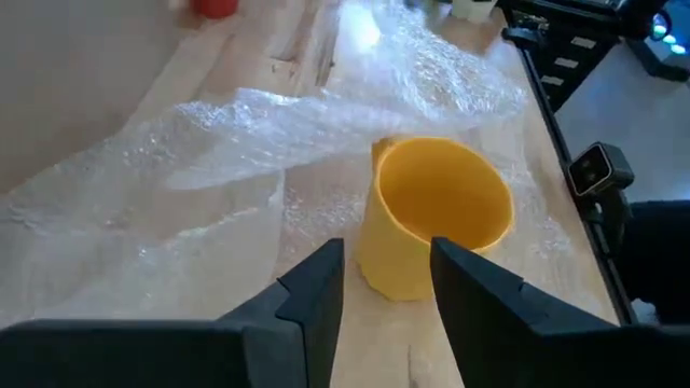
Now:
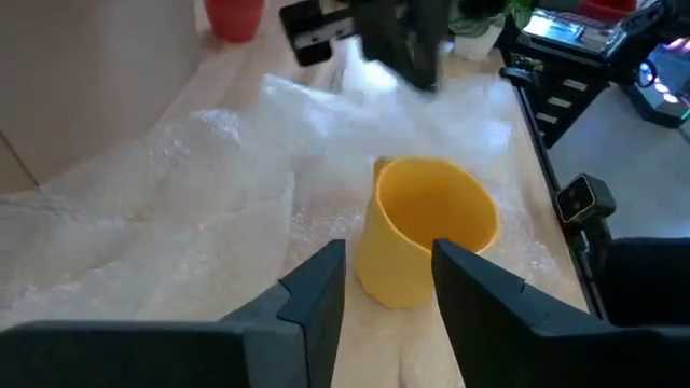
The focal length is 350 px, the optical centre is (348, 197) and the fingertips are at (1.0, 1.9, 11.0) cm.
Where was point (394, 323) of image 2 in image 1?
[400, 317]
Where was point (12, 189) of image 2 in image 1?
out of view
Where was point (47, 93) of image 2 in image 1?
out of view
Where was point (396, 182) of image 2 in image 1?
[397, 168]
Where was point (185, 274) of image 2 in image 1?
[177, 278]
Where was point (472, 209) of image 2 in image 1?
[483, 194]
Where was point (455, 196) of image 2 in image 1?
[463, 180]
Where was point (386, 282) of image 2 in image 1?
[390, 275]
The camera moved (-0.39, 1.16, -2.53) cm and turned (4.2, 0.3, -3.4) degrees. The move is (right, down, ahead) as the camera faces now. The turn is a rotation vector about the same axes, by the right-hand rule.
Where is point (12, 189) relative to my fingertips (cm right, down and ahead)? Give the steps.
In image 1: out of view, so can't triangulate
Depth ≈ 22.0 cm
Right of the camera ≈ -21.4 cm
Down from the camera ≈ -0.5 cm
Offset = (right, down, depth) − fingertips = (-21.4, -0.5, 22.0) − (1.0, 1.9, 11.0) = (-22.4, -2.4, 11.0) cm
Between the fingers? no
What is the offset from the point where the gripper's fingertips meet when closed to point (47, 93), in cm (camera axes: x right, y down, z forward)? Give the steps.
In image 1: out of view, so can't triangulate
Depth ≈ 22.0 cm
Right of the camera ≈ -19.1 cm
Down from the camera ≈ -6.7 cm
Offset = (right, down, depth) − fingertips = (-19.1, -6.7, 22.0) − (1.0, 1.9, 11.0) = (-20.1, -8.6, 11.0) cm
Between the fingers? no
